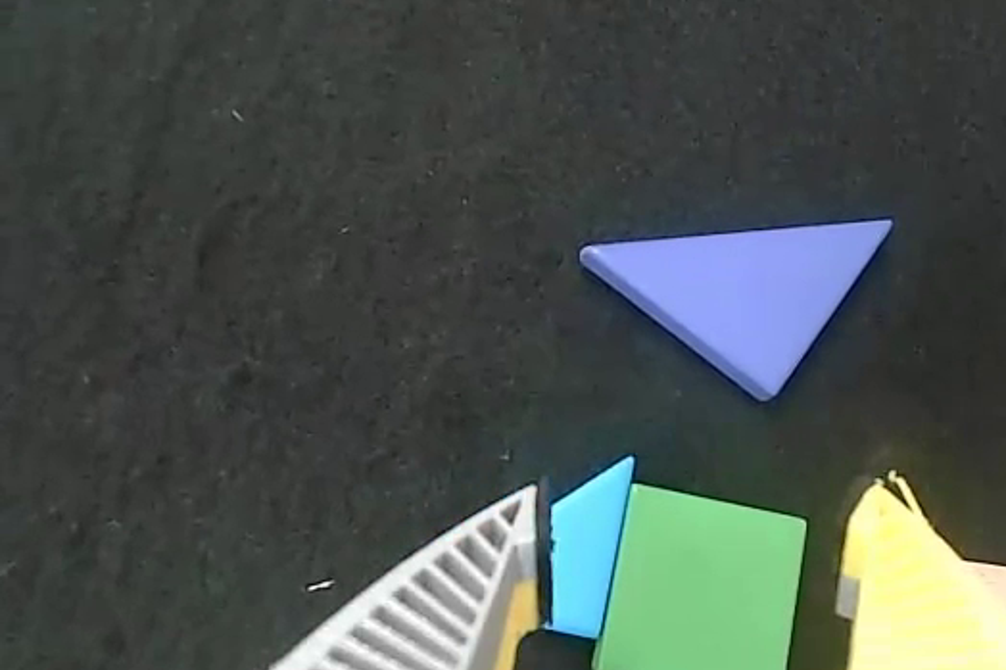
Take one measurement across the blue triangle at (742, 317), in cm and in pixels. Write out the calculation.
Physical span ~ 3.2 cm
Edge pixels: (735, 233), (749, 393)
Apparent span = sqrt((749 - 735)**2 + (393 - 233)**2) = 161 px
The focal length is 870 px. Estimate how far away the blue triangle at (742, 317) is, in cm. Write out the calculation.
Distance = focal length * physical span / apparent span = 870 * 3.2 / 161 = 17.3 cm
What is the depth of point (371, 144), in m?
0.17
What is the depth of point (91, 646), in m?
0.15
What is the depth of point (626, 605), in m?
0.16
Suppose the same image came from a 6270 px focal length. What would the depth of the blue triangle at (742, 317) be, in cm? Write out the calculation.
Distance = focal length * physical span / apparent span = 6270 * 3.2 / 161 = 124.6 cm
